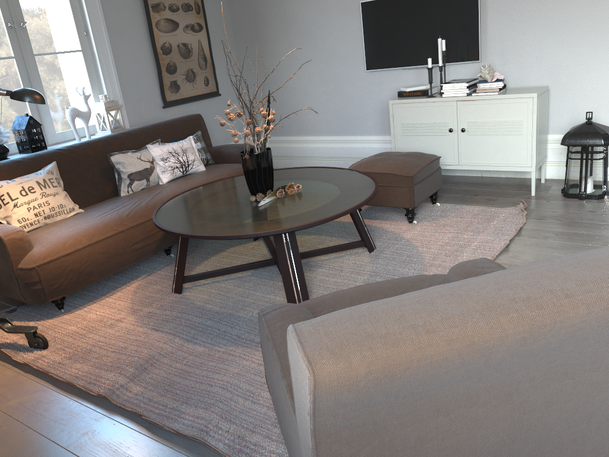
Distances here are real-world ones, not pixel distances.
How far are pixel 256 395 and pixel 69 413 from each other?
776 millimetres

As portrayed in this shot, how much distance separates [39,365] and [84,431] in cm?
59

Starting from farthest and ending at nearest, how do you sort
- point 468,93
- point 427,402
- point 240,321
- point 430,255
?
point 468,93 → point 430,255 → point 240,321 → point 427,402

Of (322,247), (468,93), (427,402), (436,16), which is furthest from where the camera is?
(436,16)

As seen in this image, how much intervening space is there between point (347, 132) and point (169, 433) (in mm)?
3856

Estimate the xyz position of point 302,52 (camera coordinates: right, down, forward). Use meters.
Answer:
(-0.02, -1.72, 5.27)

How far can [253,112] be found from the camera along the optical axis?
297 centimetres

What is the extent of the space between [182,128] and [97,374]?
257cm

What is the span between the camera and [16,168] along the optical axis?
336 cm

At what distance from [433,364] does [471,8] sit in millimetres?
3969

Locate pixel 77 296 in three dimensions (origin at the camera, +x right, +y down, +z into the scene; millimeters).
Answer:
(-1384, 436, 3217)

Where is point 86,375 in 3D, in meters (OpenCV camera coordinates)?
(-0.96, 0.66, 2.33)

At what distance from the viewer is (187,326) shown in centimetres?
264

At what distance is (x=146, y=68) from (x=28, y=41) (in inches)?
41.2

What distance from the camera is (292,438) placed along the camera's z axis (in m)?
1.27

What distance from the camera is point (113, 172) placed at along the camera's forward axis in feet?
12.7

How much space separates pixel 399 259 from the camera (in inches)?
124

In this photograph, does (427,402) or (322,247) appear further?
(322,247)

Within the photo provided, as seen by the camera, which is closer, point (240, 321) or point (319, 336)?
point (319, 336)

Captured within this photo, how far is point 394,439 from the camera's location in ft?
3.46

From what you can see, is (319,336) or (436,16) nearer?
(319,336)

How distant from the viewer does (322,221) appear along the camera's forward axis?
2.53 meters

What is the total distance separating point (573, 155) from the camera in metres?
3.72
